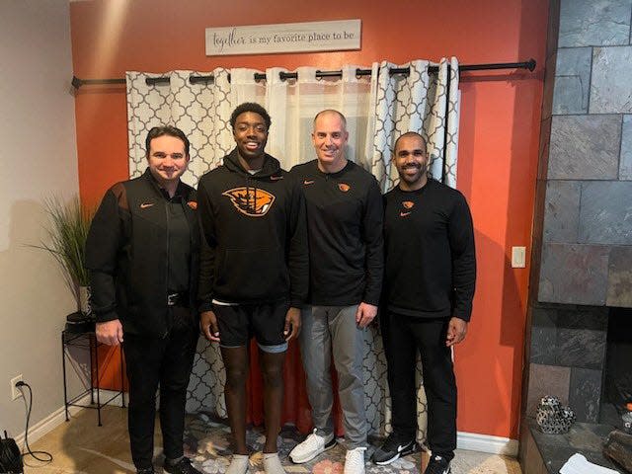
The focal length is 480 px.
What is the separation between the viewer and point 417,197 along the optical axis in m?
2.12

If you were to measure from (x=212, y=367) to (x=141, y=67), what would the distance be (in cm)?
170

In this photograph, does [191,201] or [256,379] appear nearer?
[191,201]

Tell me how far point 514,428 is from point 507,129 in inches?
58.7

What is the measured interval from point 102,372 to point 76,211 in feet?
3.23

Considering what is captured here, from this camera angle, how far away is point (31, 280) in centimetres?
246

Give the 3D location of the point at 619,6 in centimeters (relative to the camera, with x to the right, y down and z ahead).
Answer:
(119, -91, 188)

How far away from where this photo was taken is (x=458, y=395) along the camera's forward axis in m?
2.49

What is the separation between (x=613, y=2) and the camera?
189cm

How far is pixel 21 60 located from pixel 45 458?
1.96 m

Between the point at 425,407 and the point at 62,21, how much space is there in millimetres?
2806

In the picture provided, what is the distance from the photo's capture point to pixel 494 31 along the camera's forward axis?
223cm

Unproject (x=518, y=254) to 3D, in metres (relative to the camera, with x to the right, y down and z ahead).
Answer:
(0.98, 0.08, 2.32)

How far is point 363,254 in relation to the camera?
84.7 inches

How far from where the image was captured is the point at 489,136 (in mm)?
2297

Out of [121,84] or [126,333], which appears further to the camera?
[121,84]

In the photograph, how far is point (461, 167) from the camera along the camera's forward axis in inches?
92.3

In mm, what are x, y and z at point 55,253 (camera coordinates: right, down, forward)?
(-1419, 89, 2613)

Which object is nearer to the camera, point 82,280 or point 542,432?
point 542,432

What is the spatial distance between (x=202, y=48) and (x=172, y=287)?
53.2 inches

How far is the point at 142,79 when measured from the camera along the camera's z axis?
2.55m
